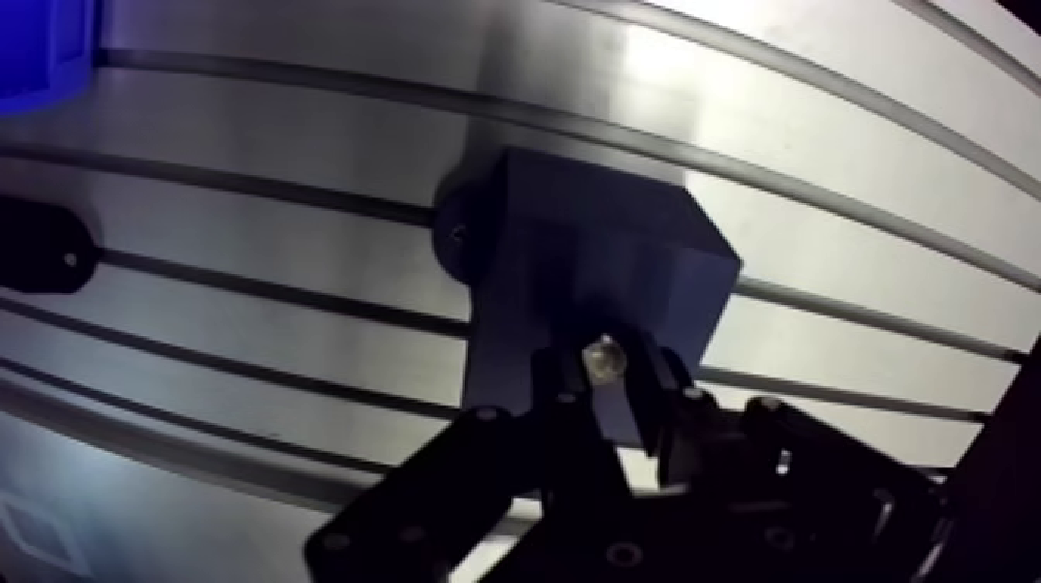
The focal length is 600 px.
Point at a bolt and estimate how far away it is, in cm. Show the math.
Position in the image: (601, 360)
Endpoints: (601, 335), (608, 383)
Apparent span = sqrt((608 - 601)^2 + (383 - 335)^2) = 49 px
Real span: about 1.5 cm
Distance from the camera = focal length * real span / apparent span = 600 * 1.5 / 49 = 18.4 cm
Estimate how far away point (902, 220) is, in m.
0.240
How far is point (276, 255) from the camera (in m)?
0.250
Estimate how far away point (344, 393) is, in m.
0.291
